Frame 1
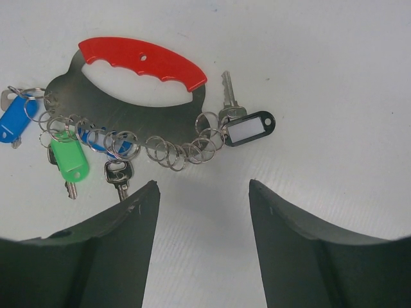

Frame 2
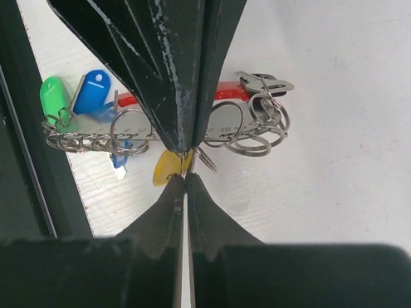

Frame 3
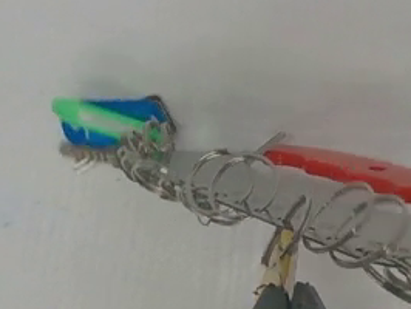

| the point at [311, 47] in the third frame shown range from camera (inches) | 11.0 |
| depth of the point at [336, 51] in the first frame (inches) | 8.5 |
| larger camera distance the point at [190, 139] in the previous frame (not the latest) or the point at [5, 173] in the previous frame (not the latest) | point at [5, 173] in the previous frame (not the latest) |
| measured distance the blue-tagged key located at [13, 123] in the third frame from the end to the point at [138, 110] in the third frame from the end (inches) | 4.3 |
